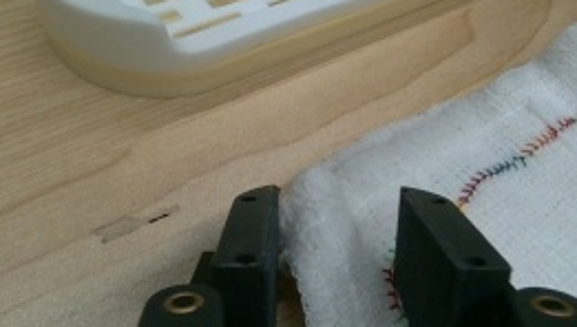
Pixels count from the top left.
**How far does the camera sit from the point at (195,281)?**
I'd estimate 8.1 cm.

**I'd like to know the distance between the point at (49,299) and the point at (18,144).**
Roughly 4.4 cm.

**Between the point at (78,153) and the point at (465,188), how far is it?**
It's about 9.6 cm.

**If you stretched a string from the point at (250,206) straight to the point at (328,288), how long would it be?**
That's roughly 2.1 cm.

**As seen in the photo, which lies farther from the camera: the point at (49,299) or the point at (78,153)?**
The point at (78,153), I'd say.

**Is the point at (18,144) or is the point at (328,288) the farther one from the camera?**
The point at (18,144) is deeper.

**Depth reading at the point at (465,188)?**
11.1 cm from the camera.

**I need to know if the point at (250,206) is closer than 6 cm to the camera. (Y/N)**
N

